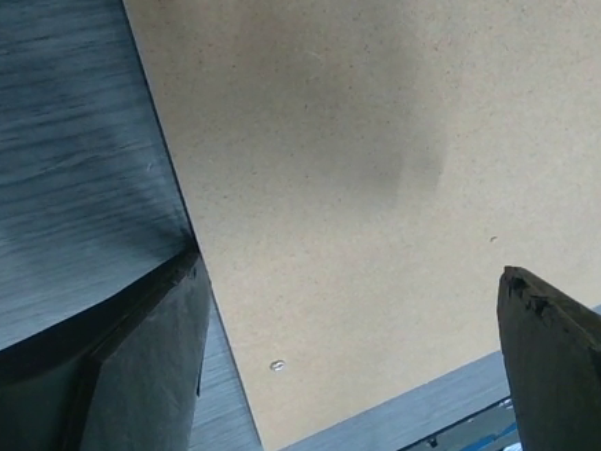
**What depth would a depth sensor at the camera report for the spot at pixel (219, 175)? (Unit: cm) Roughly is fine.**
About 13 cm.

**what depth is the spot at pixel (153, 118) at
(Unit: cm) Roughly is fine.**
About 12 cm.

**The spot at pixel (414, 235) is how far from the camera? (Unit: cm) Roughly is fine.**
About 18 cm.

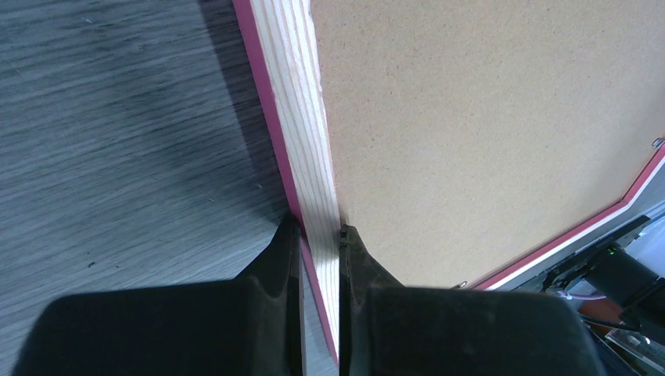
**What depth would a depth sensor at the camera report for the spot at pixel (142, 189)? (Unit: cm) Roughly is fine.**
About 11 cm.

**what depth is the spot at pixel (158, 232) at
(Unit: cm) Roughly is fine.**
About 12 cm.

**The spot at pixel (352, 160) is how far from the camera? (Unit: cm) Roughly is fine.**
About 14 cm.

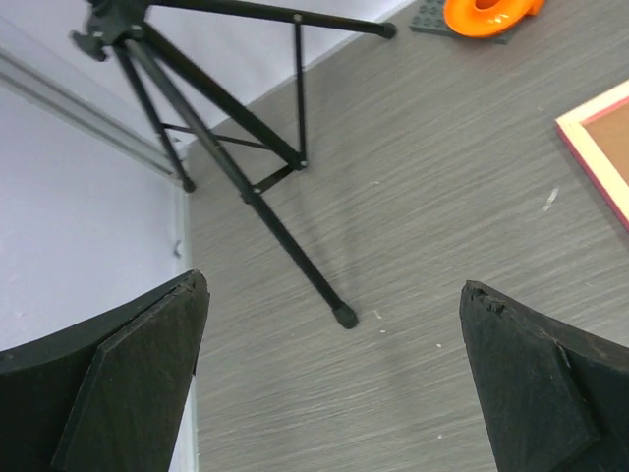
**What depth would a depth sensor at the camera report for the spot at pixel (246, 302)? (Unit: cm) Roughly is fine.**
About 51 cm.

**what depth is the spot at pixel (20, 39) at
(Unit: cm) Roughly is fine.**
About 53 cm.

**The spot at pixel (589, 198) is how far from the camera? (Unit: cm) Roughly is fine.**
About 34 cm.

